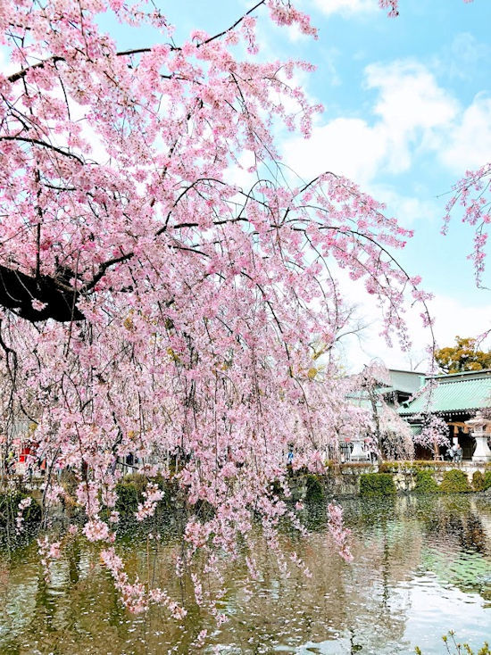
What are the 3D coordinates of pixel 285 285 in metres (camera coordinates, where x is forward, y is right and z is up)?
(4.04, 0.30, 0.32)

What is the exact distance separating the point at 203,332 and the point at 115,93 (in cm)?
171

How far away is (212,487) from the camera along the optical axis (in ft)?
14.4

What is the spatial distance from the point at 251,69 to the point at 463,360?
104ft

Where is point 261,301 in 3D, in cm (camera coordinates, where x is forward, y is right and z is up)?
(409, 12, 20)

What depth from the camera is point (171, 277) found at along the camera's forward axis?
3529 mm

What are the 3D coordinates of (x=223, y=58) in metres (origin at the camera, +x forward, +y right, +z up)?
(2.95, -0.12, 1.49)

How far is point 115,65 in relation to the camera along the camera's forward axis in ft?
8.16

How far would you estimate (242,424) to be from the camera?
466cm

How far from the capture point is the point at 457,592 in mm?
7000

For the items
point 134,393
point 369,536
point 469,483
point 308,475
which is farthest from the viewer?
point 469,483

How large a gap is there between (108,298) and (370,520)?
429 inches

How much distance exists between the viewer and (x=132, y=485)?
13258mm

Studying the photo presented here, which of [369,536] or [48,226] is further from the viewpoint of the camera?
[369,536]

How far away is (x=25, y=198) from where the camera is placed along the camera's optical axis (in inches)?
138

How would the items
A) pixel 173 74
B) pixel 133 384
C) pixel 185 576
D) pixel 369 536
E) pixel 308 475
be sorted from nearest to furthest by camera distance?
pixel 173 74, pixel 133 384, pixel 185 576, pixel 369 536, pixel 308 475

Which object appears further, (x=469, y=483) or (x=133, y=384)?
(x=469, y=483)

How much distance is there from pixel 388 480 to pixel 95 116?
58.4 feet

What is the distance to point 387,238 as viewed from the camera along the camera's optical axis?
4.29 meters

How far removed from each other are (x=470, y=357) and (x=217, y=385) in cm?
2989

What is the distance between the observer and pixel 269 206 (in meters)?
3.28

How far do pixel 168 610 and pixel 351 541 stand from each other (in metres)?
5.02

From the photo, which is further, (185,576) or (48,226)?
(185,576)
